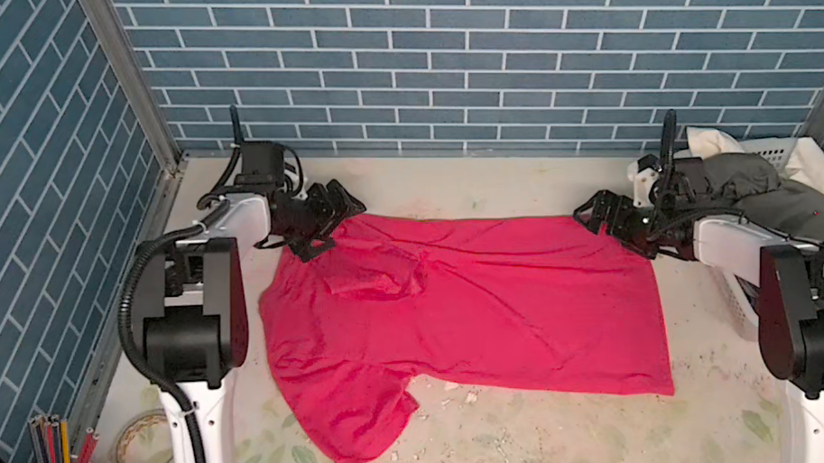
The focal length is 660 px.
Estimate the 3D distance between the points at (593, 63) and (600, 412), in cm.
56.2
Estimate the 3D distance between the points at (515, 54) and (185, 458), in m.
0.772
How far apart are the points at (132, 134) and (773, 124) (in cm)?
115.3
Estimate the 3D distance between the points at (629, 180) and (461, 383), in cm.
40.8
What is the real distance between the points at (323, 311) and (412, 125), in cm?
39.1
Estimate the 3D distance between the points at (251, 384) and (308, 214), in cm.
25.5
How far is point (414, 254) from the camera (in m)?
1.069
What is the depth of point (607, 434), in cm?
90.4
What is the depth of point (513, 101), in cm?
118.0
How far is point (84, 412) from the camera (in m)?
0.975
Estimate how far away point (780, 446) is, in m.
0.673
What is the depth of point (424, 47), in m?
1.090
